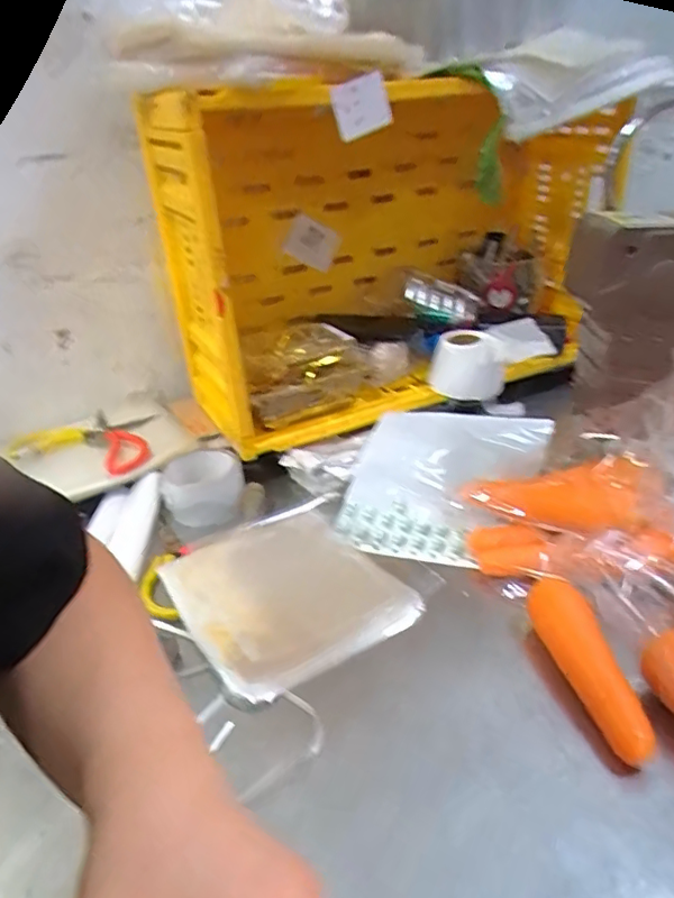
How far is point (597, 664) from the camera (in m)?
0.483
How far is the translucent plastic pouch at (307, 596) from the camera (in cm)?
63.3
